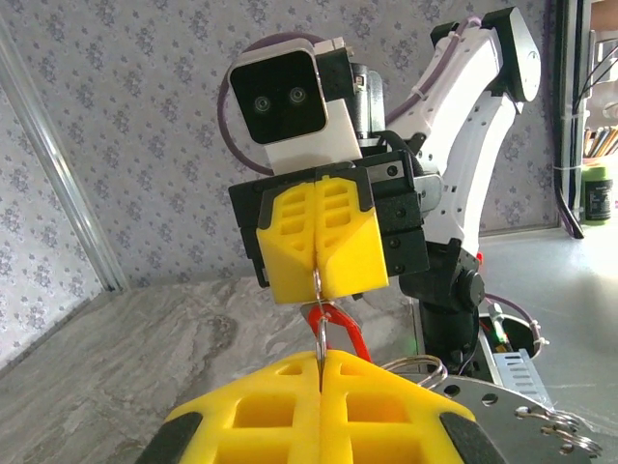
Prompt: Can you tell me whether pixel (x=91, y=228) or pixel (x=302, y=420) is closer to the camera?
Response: Pixel (x=302, y=420)

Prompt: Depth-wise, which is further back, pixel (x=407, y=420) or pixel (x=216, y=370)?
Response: Pixel (x=216, y=370)

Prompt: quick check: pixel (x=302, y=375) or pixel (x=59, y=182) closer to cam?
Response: Pixel (x=302, y=375)

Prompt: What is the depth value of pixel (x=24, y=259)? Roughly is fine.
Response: 76 cm

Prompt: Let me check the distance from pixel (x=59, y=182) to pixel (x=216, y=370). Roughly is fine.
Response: 62 cm

